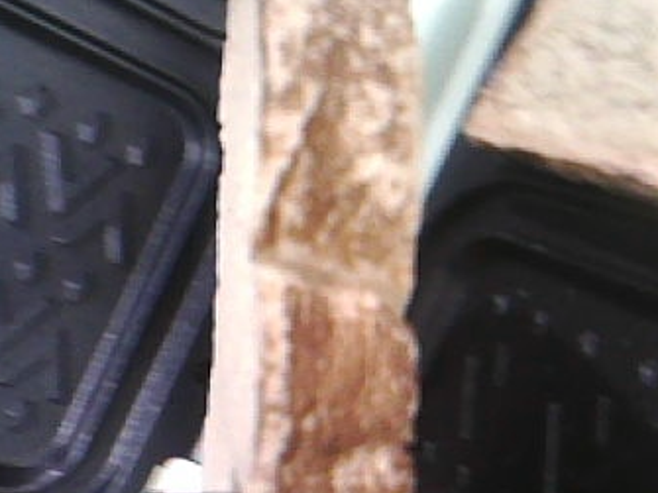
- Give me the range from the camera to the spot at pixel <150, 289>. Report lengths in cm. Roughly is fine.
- Roughly 22 cm
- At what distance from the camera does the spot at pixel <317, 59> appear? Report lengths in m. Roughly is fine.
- Roughly 0.09 m
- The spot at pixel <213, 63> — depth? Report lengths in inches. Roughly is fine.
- Roughly 8 in
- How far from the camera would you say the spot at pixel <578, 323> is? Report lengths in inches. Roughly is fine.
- Roughly 7 in
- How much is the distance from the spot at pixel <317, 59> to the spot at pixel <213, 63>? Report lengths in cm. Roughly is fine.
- Roughly 13 cm
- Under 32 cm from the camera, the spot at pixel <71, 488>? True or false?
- True
